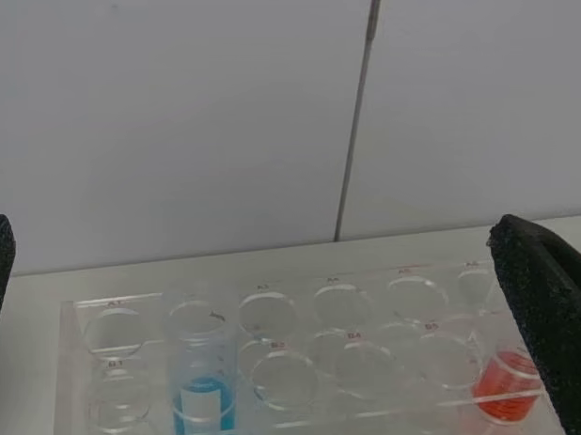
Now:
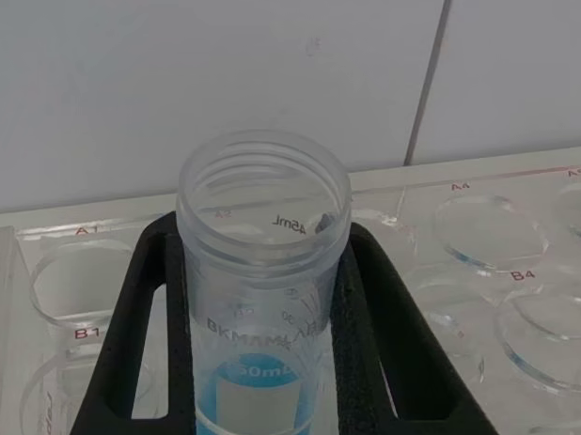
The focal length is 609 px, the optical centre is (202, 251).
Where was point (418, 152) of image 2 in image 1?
[343, 233]
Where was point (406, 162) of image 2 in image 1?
[335, 238]
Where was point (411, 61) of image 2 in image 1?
[332, 175]
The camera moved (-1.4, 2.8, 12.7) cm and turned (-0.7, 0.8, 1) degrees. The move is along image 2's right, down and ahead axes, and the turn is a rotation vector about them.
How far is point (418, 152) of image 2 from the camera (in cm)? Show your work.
In image 1: (343, 233)
Lens distortion: small
With the camera's turn undone = (343, 233) rotated by (0.7, -0.8, -1) degrees = (334, 223)
Shift in x = 334 - 418 = -84 px
Pixels from centre = 334 - 202 = 132 px
Depth = (focal length * move right - pixels from centre * move ahead) / shift = (609 * (-1.4) - 132 * 12.7) / (-84) = (-852.6 - 1676.4) / (-84) = -2529 / (-84) = 30.1 cm
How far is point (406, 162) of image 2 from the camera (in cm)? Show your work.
In image 1: (335, 238)
Lens distortion: small
With the camera's turn undone = (335, 238) rotated by (0.7, -0.8, -1) degrees = (326, 228)
Shift in x = 326 - 406 = -80 px
Pixels from centre = 326 - 202 = 124 px
Depth = (focal length * move right - pixels from centre * move ahead) / shift = (609 * (-1.4) - 124 * 12.7) / (-80) = (-852.6 - 1574.8) / (-80) = -2427.4 / (-80) = 30.3 cm
